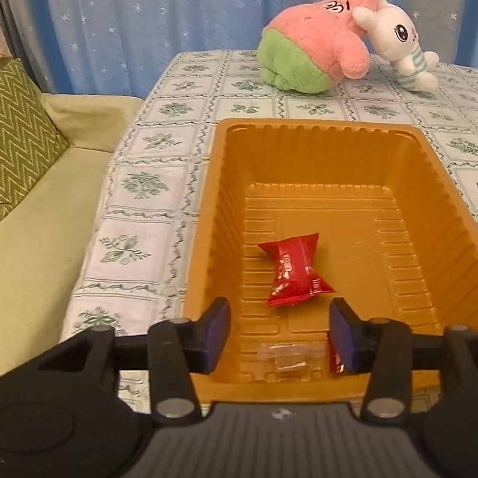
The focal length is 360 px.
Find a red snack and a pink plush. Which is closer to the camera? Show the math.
Red snack: at (295, 283), depth ≈ 26.2 cm
Pink plush: at (324, 29), depth ≈ 46.6 cm
Compare the depths: 26.2 < 46.6
Answer: red snack
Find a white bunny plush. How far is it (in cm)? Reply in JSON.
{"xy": [391, 32], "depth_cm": 48.8}
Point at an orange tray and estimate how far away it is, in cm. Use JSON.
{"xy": [402, 246], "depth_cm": 32.4}
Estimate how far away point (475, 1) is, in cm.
67.5
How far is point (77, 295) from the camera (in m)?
0.268
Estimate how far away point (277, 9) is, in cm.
83.5
